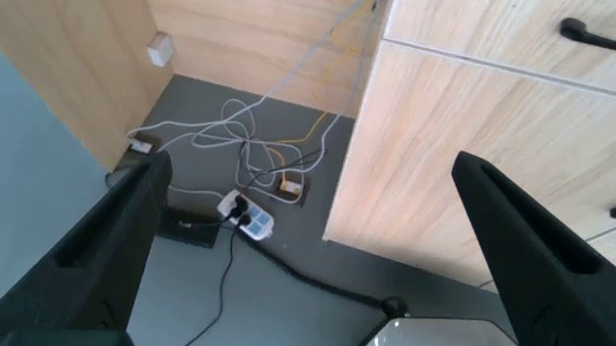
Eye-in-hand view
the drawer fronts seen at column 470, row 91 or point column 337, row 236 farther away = point column 337, row 236
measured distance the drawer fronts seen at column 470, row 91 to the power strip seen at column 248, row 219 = 28 inches
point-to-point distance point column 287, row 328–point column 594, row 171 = 28 inches
